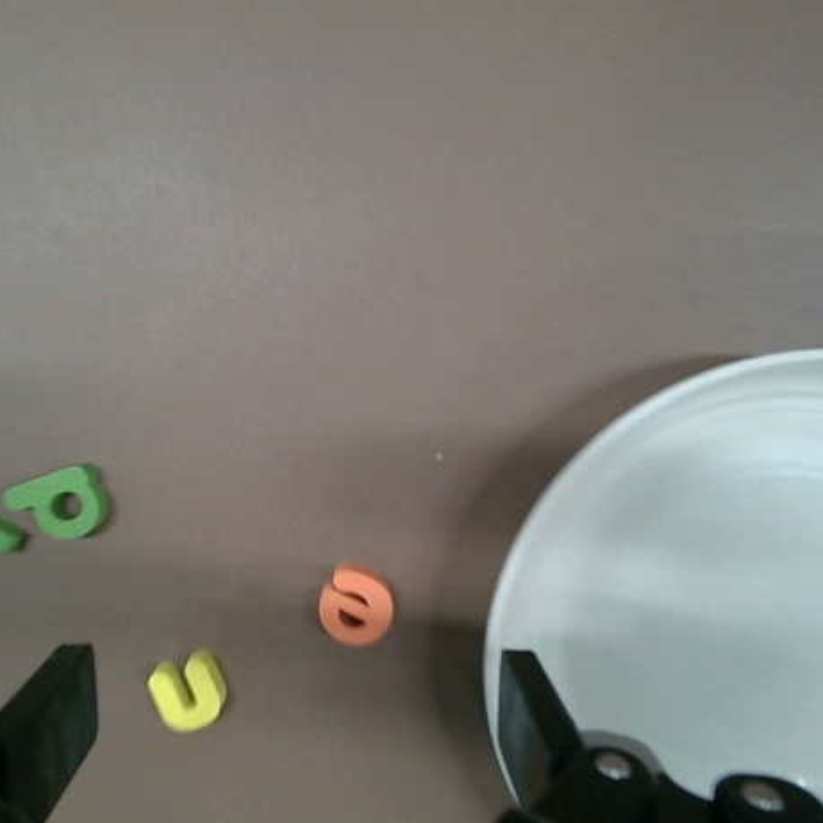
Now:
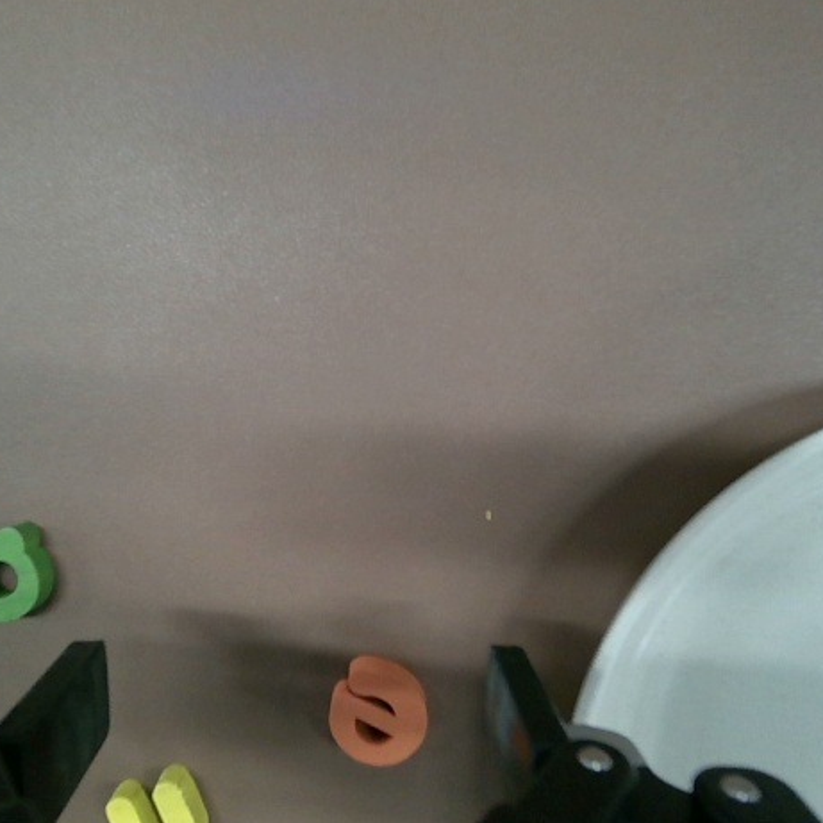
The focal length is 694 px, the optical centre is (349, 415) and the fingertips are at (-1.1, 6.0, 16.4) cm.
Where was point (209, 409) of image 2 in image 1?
[229, 377]
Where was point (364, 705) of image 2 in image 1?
[345, 599]
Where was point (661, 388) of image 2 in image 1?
[564, 361]
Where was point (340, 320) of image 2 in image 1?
[328, 309]
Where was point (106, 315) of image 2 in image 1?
[149, 305]
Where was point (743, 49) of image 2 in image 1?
[625, 110]
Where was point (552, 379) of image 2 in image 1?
[486, 354]
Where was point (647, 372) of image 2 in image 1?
[554, 349]
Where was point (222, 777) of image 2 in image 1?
[237, 658]
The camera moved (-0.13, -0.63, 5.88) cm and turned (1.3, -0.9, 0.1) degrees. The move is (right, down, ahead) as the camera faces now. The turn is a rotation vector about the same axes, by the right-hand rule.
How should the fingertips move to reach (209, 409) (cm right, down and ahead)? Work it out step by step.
In image 1: (229, 377)
Lens distortion: small
Without the rotation = (229, 377) rotated by (-1.3, 0.9, -0.1) degrees = (240, 393)
Parallax in x = 240 - 209 = 31 px
Pixels from centre = 240 - 349 = -109 px
Depth = (focal length · move right - pixels from centre · move ahead) / parallax = (694 · (-0.13) - (-109) · 5.88) / 31 = (-90.22 - (-640.92)) / 31 = 550.7 / 31 = 17.8 cm
Right of the camera = (x - centre x) · depth / focal length = (209 - 349) · 17.8 / 694 = -3.6 cm
Down from the camera = (y - centre y) · depth / focal length = (409 - 415) · 17.8 / 694 = -0.2 cm
From the fingertips = (right, down, depth) - fingertips = (-3.6, -0.2, 17.8) - (-1.1, 6.0, 16.4) = (-2.5, -6.2, 1.4) cm
Between the fingers? no
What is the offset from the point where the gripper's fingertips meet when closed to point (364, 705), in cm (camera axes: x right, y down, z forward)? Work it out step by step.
In image 1: (345, 599)
Lens distortion: small
Without the rotation = (345, 599) rotated by (-1.3, 0.9, -0.1) degrees = (356, 616)
Parallax in y = 616 - 705 = -89 px
Pixels from centre = 616 - 415 = 201 px
Depth = (focal length · move down - pixels from centre · move ahead) / parallax = (694 · (-0.63) - 201 · 5.88) / (-89) = (-437.22 - 1181.88) / (-89) = -1619.1 / (-89) = 18.2 cm
Right of the camera = (x - centre x) · depth / focal length = (364 - 349) · 18.2 / 694 = 0.4 cm
Down from the camera = (y - centre y) · depth / focal length = (705 - 415) · 18.2 / 694 = 7.6 cm
From the fingertips = (right, down, depth) - fingertips = (0.4, 7.6, 18.2) - (-1.1, 6.0, 16.4) = (1.5, 1.6, 1.8) cm
Between the fingers? no
